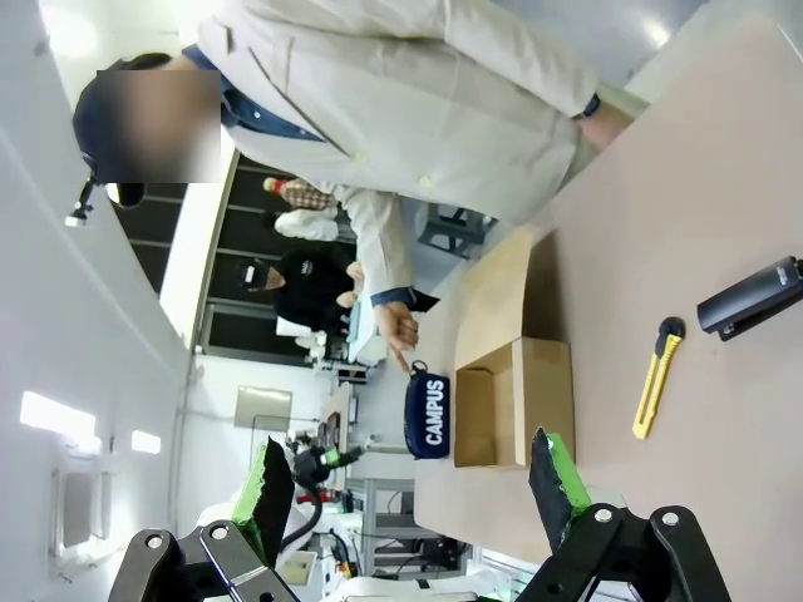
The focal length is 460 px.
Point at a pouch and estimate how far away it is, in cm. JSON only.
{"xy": [428, 417], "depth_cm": 105.5}
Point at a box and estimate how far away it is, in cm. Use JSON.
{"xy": [517, 400], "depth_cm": 61.5}
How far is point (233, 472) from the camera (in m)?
5.49
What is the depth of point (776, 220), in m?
0.33
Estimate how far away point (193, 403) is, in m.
5.63
